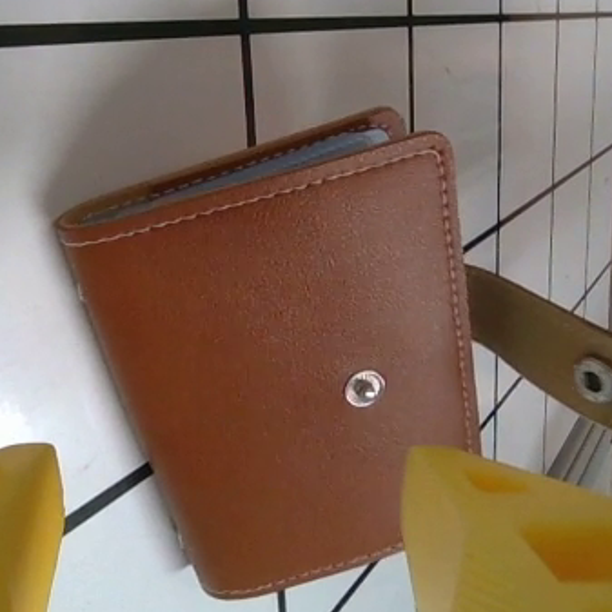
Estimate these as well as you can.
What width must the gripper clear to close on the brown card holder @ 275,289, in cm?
7cm
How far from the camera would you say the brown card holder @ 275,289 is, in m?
0.14m
